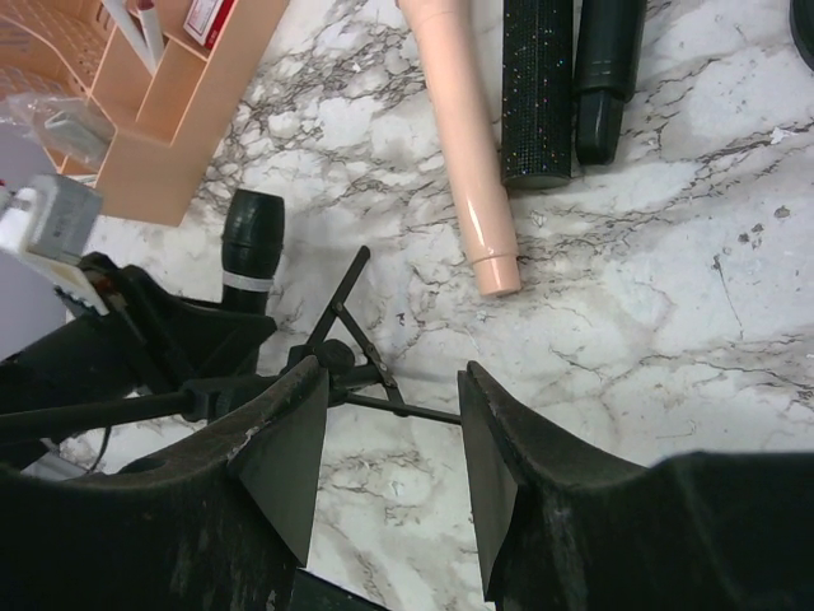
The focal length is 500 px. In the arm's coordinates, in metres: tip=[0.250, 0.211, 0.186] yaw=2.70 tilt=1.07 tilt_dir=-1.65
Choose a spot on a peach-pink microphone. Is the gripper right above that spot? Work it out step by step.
Peach-pink microphone: at (439, 22)
Going straight down, the gripper lands at: (563, 361)
Offset right in the picture ≈ -0.050 m
Offset up in the picture ≈ 0.205 m
Picture right, in the arm's axes = (cos(yaw), sin(yaw)) = (cos(2.70), sin(2.70)) = (-0.904, 0.427)
Picture up, in the arm's axes = (-sin(yaw), cos(yaw)) = (-0.427, -0.904)
Move = offset right * picture right + offset up * picture up = -0.050 * (-0.904, 0.427) + 0.205 * (-0.427, -0.904) = (-0.042, -0.207) m
Target = tip + move = (0.250, 0.211) + (-0.042, -0.207) = (0.208, 0.004) m
Distance to move = sqrt((-0.042)^2 + (-0.207)^2) = 0.211 m
Lined up (within 0.02 m)? 0.211 >= 0.02, so no
